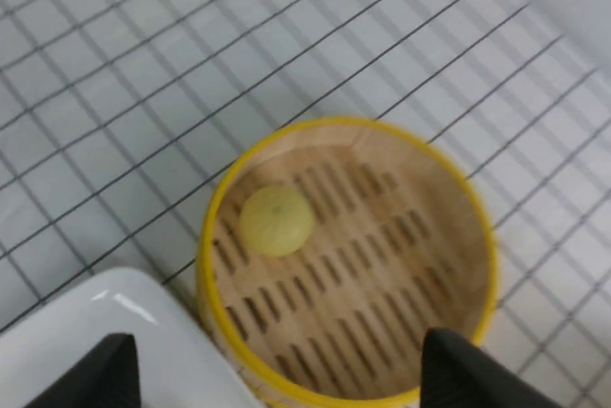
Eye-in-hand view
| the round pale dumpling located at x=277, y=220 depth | 0.463 meters |
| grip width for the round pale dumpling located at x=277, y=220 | 0.059 meters |
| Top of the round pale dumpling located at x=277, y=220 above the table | 0.058 meters |
